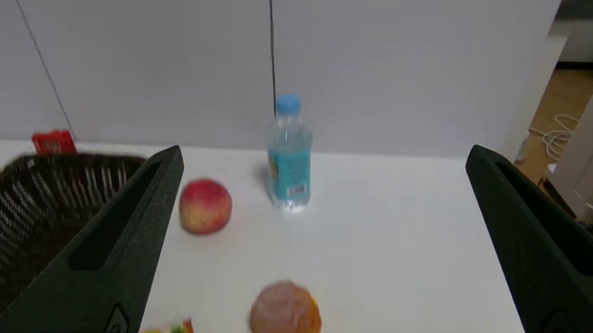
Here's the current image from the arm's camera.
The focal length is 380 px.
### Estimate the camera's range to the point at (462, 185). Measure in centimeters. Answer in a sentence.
Looking through the camera, the point at (462, 185) is about 63 centimetres away.

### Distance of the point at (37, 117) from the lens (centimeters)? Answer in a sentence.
In this image, the depth of the point at (37, 117) is roughly 72 centimetres.

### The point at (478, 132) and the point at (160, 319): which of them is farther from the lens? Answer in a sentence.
Seen from the camera, of the point at (478, 132) and the point at (160, 319) the further one is the point at (478, 132).

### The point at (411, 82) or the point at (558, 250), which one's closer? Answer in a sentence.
Between the point at (558, 250) and the point at (411, 82), the one closer to the camera is the point at (558, 250).

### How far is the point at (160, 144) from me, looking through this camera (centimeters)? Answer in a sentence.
In camera coordinates, the point at (160, 144) has a depth of 73 centimetres.

